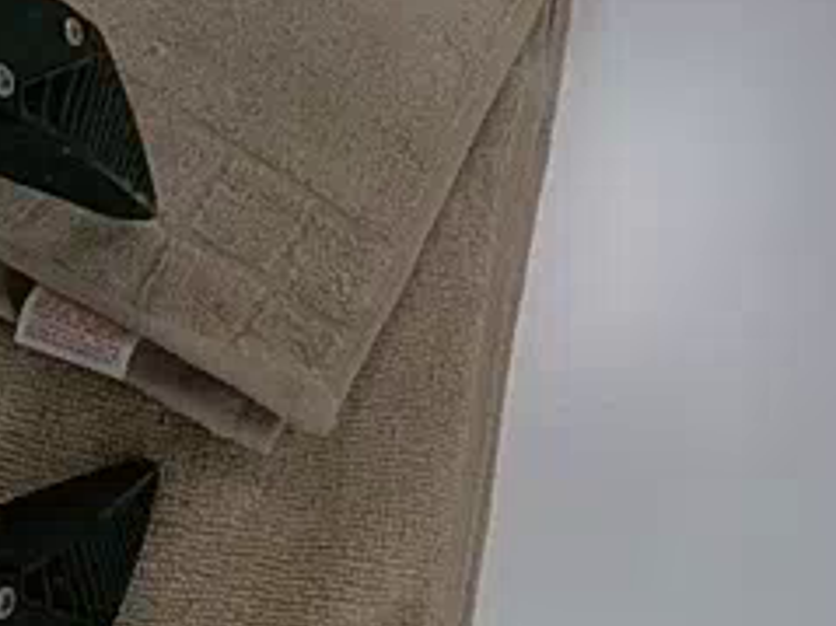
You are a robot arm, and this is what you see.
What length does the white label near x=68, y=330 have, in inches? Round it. Approximately 1 inch
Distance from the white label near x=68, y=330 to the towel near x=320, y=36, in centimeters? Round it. Approximately 12 centimeters
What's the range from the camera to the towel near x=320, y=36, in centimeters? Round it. Approximately 24 centimeters
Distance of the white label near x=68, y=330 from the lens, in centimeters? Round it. Approximately 18 centimeters
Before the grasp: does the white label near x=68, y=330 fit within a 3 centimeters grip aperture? Yep
